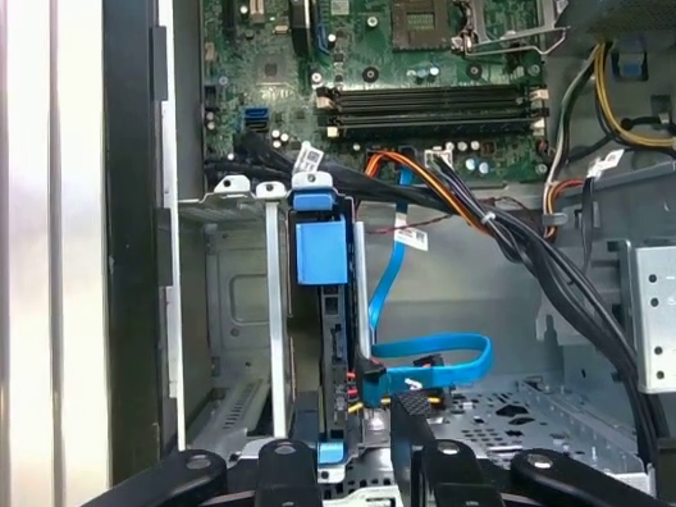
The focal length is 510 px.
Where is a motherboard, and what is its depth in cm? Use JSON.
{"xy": [351, 21], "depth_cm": 36.9}
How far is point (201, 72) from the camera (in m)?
0.36
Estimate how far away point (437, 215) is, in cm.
32.1
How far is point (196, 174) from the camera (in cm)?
32.8
